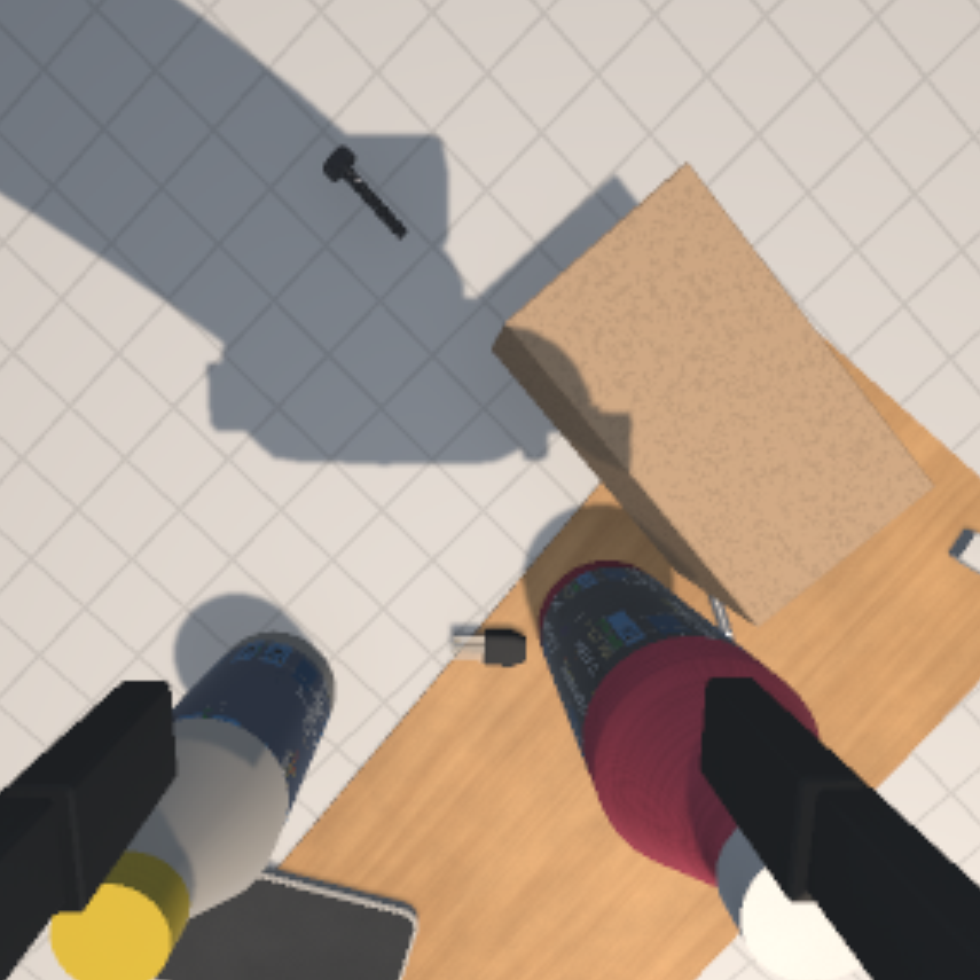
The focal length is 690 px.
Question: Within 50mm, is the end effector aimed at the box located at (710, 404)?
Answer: no

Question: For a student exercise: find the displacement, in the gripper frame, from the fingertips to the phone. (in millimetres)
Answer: 70mm to the left, 214mm down, 188mm forward

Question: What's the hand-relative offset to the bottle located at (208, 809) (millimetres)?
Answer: 69mm to the left, 64mm down, 76mm forward

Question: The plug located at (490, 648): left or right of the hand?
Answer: right

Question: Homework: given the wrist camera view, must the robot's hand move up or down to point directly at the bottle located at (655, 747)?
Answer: down

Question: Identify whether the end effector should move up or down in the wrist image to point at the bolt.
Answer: up

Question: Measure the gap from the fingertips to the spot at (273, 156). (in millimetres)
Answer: about 274mm

